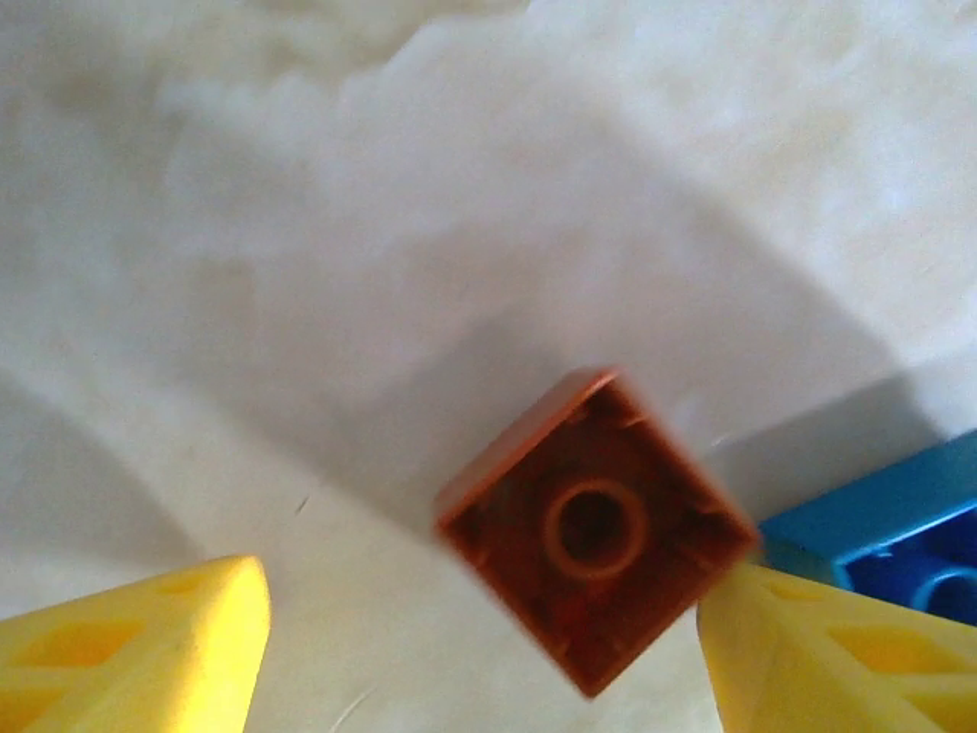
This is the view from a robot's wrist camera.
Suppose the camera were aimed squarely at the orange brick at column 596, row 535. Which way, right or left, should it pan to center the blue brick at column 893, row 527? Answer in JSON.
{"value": "right"}

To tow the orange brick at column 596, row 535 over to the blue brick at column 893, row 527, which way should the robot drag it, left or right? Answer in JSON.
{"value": "right"}

